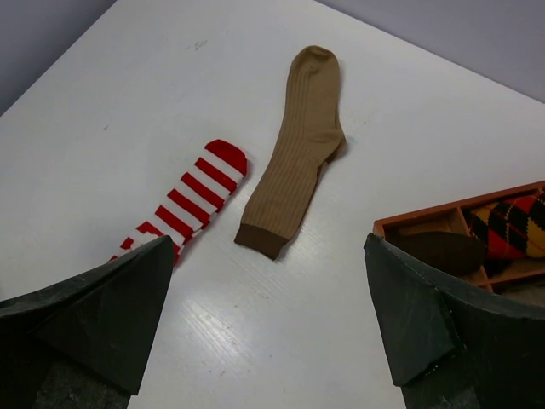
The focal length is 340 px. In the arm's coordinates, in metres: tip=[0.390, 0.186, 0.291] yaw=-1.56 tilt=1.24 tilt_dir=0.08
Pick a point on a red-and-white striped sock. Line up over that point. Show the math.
Red-and-white striped sock: at (190, 206)
Going straight down, the gripper lands at: (324, 297)
Error right in the image: about -0.181 m
Error up in the image: about 0.123 m
Image right, in the arm's axes = (cos(yaw), sin(yaw)) = (cos(-1.56), sin(-1.56)) = (0.011, -1.000)
Image up, in the arm's axes = (-sin(yaw), cos(yaw)) = (1.000, 0.011)
Move = error right * image right + error up * image up = -0.181 * (0.011, -1.000) + 0.123 * (1.000, 0.011) = (0.121, 0.182) m
Target = tip + move = (0.390, 0.186) + (0.121, 0.182) = (0.511, 0.368) m
Length of the move = sqrt(0.121^2 + 0.182^2) = 0.219 m
Lined up to begin with (within 0.02 m)? 0.219 >= 0.02, so no
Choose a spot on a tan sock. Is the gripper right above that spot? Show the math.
Tan sock: at (311, 138)
Going straight down, the gripper lands at: (324, 297)
Error right in the image: about -0.008 m
Error up in the image: about 0.210 m
Image right, in the arm's axes = (cos(yaw), sin(yaw)) = (cos(-1.56), sin(-1.56)) = (0.011, -1.000)
Image up, in the arm's axes = (-sin(yaw), cos(yaw)) = (1.000, 0.011)
Move = error right * image right + error up * image up = -0.008 * (0.011, -1.000) + 0.210 * (1.000, 0.011) = (0.210, 0.010) m
Target = tip + move = (0.390, 0.186) + (0.210, 0.010) = (0.600, 0.196) m
Length of the move = sqrt(0.210^2 + 0.010^2) = 0.210 m
Lined up (within 0.02 m)? 0.210 >= 0.02, so no
